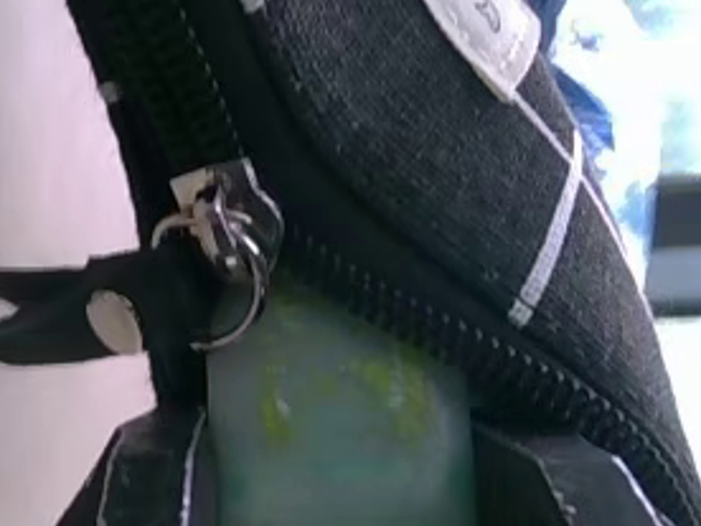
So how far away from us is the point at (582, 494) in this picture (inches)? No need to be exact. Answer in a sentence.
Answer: The point at (582, 494) has a depth from the camera of 3 in.
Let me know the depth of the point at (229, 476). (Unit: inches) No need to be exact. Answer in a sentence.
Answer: The point at (229, 476) is at a depth of 3 in.
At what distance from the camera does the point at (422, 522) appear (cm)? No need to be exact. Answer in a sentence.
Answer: From the lens, the point at (422, 522) is about 8 cm away.
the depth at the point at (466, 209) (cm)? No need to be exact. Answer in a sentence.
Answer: The point at (466, 209) lies at roughly 9 cm from the camera.
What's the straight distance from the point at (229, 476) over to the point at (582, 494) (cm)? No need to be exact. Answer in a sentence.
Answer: The vector from the point at (229, 476) to the point at (582, 494) has a length of 3 cm.
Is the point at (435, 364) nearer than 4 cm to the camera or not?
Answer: no
